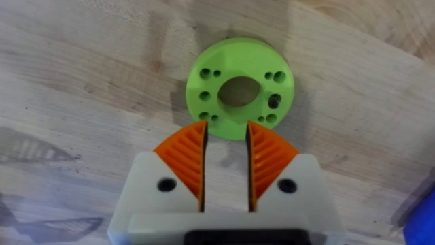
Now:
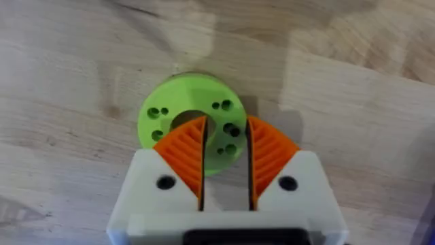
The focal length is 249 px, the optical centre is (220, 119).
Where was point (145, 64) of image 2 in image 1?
[201, 22]
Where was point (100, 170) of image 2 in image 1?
[135, 122]
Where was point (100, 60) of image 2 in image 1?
[154, 10]
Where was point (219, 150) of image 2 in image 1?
[260, 118]
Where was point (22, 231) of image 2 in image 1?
[50, 169]
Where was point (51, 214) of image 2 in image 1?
[80, 157]
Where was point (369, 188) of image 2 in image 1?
[378, 165]
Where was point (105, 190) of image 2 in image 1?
[138, 141]
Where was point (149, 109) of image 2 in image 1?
[201, 70]
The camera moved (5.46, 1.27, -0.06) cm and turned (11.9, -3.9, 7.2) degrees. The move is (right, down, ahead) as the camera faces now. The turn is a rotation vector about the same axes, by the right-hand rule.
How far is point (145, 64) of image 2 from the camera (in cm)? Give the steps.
In image 1: (201, 22)
Lens distortion: small
Without the rotation = (201, 22) rotated by (-11.9, 3.9, -7.2) degrees = (210, 80)
Parallax in x = 210 - 145 = 65 px
Pixels from centre = 210 - 220 = -10 px
Depth = (focal length * move right - pixels from centre * move ahead) / parallax = (249 * 5.46 - (-10) * (-0.06)) / 65 = (1359.54 - 0.6) / 65 = 1358.94 / 65 = 20.9 cm
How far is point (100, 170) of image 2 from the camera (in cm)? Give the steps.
In image 1: (135, 122)
Lens distortion: small
Without the rotation = (135, 122) rotated by (-11.9, 3.9, -7.2) degrees = (156, 184)
Parallax in x = 156 - 100 = 56 px
Pixels from centre = 156 - 220 = -64 px
Depth = (focal length * move right - pixels from centre * move ahead) / parallax = (249 * 5.46 - (-64) * (-0.06)) / 56 = (1359.54 - 3.84) / 56 = 1355.7 / 56 = 24.2 cm
